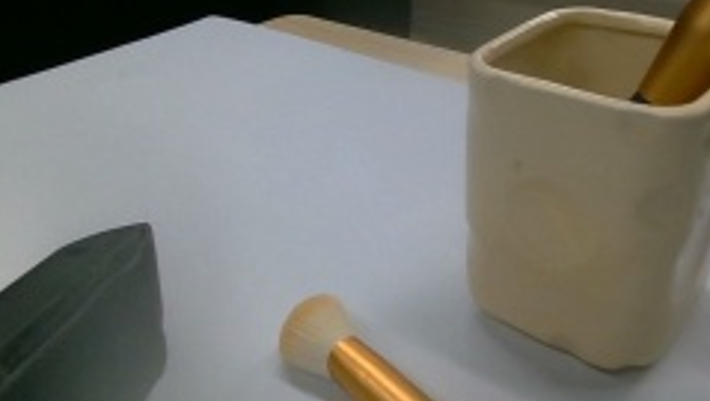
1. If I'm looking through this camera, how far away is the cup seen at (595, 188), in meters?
0.192
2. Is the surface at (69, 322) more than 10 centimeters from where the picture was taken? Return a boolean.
False
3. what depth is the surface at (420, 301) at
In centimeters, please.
27.5
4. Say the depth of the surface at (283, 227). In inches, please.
13.1
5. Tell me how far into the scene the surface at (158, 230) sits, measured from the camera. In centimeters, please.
34.2
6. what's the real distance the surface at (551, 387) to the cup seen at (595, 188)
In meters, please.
0.081
